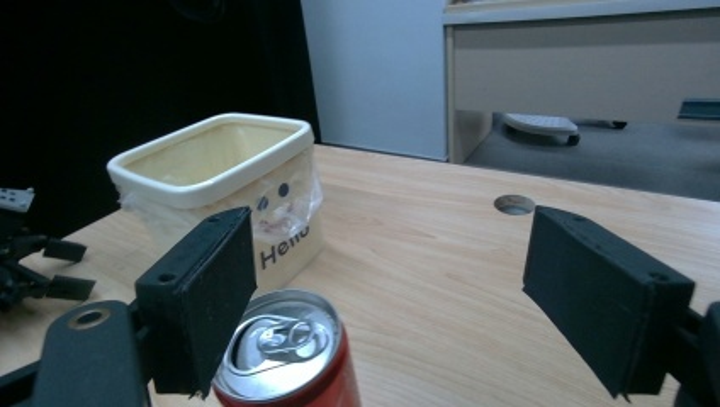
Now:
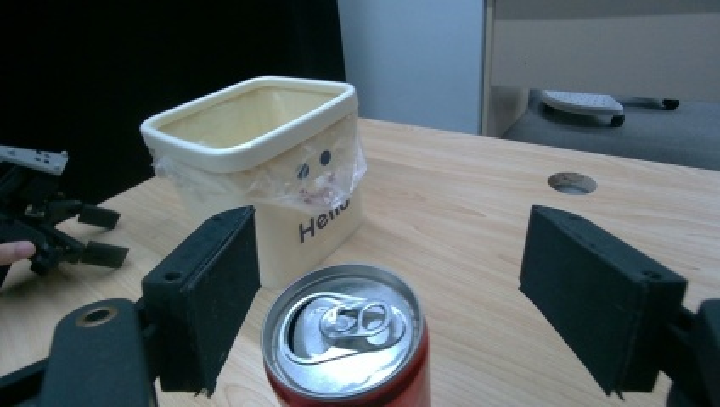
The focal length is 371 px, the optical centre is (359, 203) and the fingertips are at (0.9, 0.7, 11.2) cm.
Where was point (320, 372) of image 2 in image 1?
[255, 381]
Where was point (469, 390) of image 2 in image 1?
[414, 399]
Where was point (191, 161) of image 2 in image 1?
[155, 198]
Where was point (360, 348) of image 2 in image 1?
[288, 360]
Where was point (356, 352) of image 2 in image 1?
[285, 363]
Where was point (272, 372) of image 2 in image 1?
[215, 383]
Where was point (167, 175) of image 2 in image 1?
[133, 210]
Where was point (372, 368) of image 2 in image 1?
[297, 376]
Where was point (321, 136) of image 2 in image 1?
[279, 171]
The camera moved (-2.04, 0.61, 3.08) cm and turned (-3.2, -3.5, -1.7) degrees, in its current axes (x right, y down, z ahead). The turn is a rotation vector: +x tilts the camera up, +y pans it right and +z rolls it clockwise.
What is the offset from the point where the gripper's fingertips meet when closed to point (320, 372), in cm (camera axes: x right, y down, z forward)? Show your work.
Same point in image 1: (255, 381)
Lens distortion: small
Without the rotation = (255, 381) rotated by (3.2, 3.5, 1.7) degrees = (277, 351)
Shift in x = 277 - 320 = -43 px
Pixels from centre = 277 - 359 = -82 px
Depth = (focal length · move right - pixels from centre · move ahead) / shift = (371 · (-2.04) - (-82) · 3.08) / (-43) = (-756.84 - (-252.56)) / (-43) = -504.28 / (-43) = 11.7 cm
Right of the camera = (x - centre x) · depth / focal length = (320 - 359) · 11.7 / 371 = -1.2 cm
Down from the camera = (y - centre y) · depth / focal length = (372 - 203) · 11.7 / 371 = 5.3 cm
From the fingertips = (right, down, depth) - fingertips = (-1.2, 5.3, 11.7) - (0.9, 0.7, 11.2) = (-2.1, 4.6, 0.5) cm
If I closed now, would that point be between the fingertips? no
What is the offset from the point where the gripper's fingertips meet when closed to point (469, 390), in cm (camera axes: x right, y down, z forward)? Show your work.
Same point in image 1: (414, 399)
Lens distortion: small
Without the rotation = (414, 399) rotated by (3.2, 3.5, 1.7) degrees = (430, 377)
Shift in x = 430 - 469 = -39 px
Pixels from centre = 430 - 359 = 71 px
Depth = (focal length · move right - pixels from centre · move ahead) / shift = (371 · (-2.04) - 71 · 3.08) / (-39) = (-756.84 - 218.68) / (-39) = -975.52 / (-39) = 25.0 cm
Right of the camera ≈ 7.5 cm
Down from the camera ≈ 12.8 cm
From the fingertips = (right, down, depth) - fingertips = (7.5, 12.8, 25.0) - (0.9, 0.7, 11.2) = (6.6, 12.1, 13.8) cm
If I closed now, would that point be between the fingertips? no
